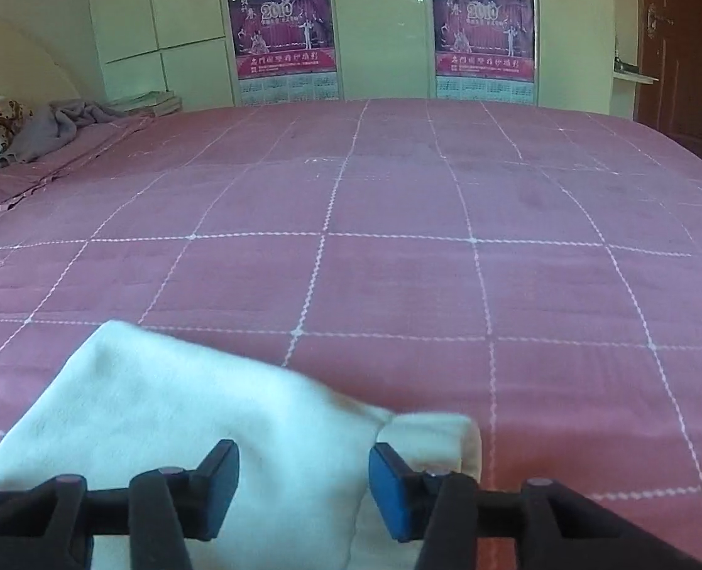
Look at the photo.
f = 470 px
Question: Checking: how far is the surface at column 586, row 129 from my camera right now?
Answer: about 37.0 inches

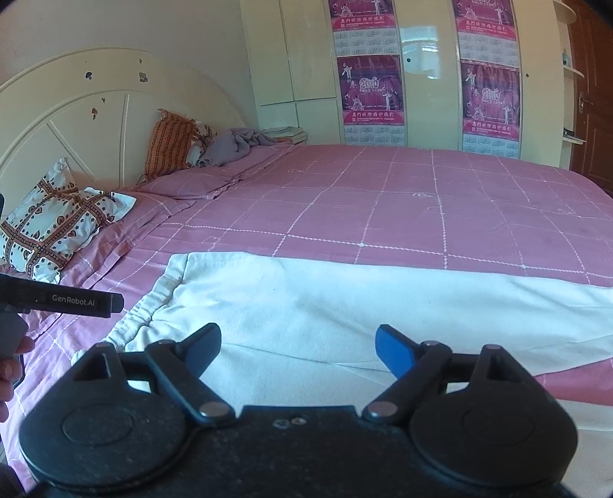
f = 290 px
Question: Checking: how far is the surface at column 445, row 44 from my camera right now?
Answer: about 43.6 inches

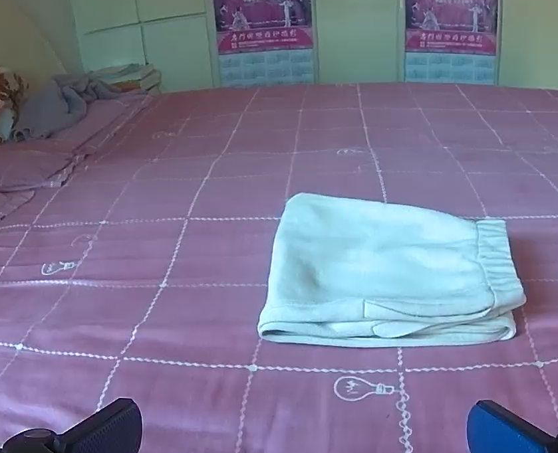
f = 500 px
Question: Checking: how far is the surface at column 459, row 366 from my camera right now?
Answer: about 18.0 inches

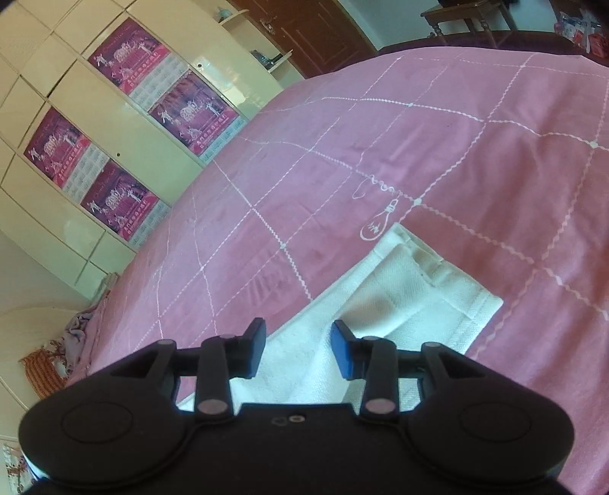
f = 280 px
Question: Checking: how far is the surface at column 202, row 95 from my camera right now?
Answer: about 58.2 inches

